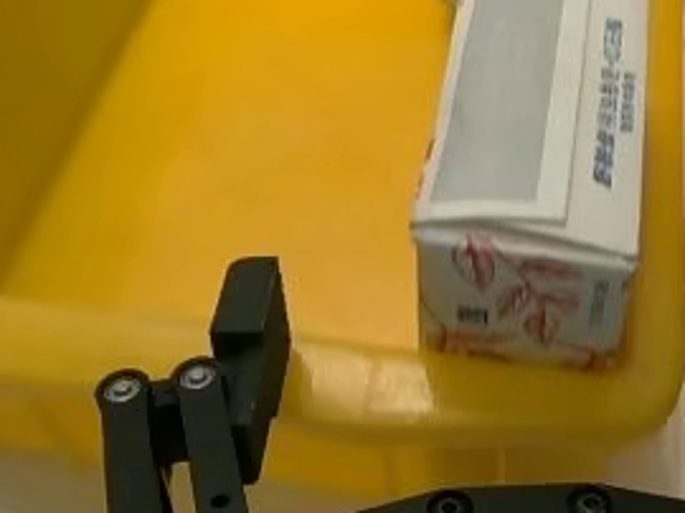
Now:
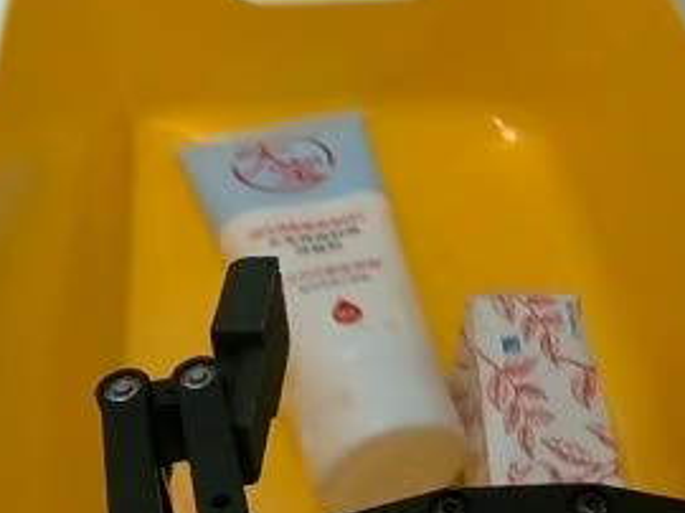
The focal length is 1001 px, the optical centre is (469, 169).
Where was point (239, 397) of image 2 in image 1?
on the gripper
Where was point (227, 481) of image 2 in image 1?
on the gripper
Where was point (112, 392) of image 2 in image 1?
on the gripper
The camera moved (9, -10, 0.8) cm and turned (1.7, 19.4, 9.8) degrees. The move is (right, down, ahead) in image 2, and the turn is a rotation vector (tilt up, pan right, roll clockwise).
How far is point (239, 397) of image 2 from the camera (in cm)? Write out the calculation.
Same point in image 1: it moves with the camera, so can't triangulate
Depth ≈ 15.1 cm
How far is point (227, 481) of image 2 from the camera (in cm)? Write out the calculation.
Same point in image 1: it moves with the camera, so can't triangulate
Depth ≈ 13.7 cm
